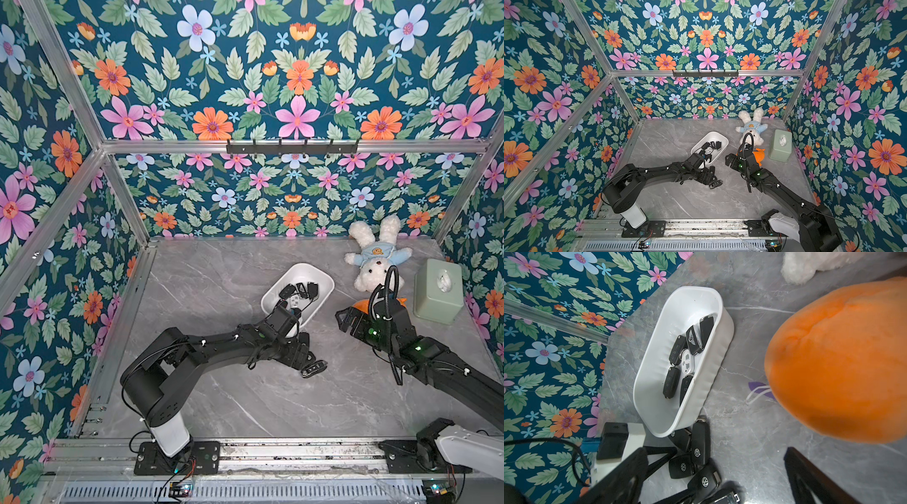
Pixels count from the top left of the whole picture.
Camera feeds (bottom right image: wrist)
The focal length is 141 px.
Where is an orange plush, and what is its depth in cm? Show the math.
Location: (839, 361)
Edge pixels: (835, 289), (835, 437)
Span in the image = 437 - 289 = 148 px
Physical span: about 10.3 cm
Depth = focal length * physical span / span in the image = 141 * 10.3 / 148 = 9.8 cm
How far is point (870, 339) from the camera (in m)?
0.084
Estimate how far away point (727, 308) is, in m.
0.277
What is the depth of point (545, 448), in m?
0.518
